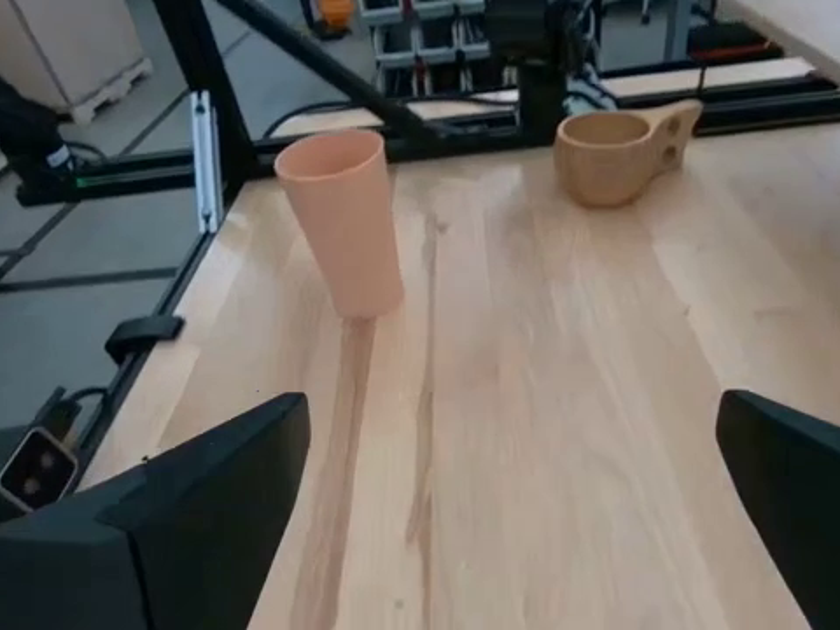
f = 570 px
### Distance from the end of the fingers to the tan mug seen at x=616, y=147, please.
Distance is 44.0 cm.

